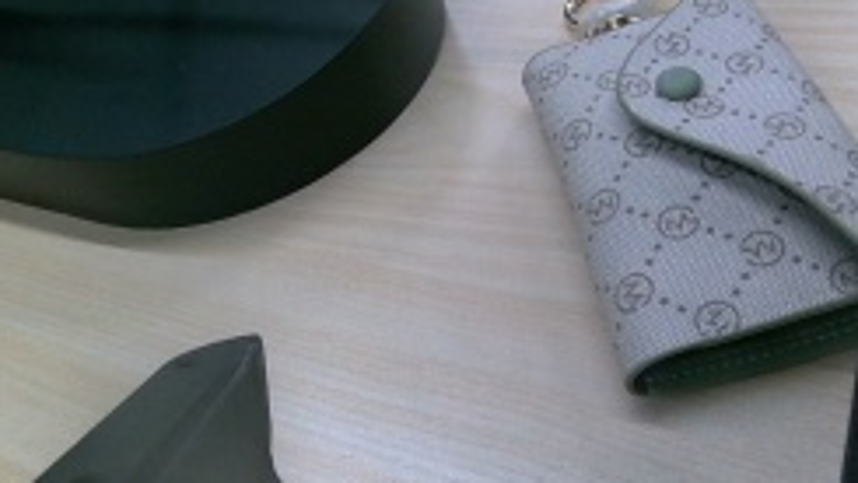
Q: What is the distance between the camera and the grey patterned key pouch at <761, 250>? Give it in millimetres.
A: 153
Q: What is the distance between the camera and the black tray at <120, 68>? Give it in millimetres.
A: 279
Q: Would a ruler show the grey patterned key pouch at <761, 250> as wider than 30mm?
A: Yep.
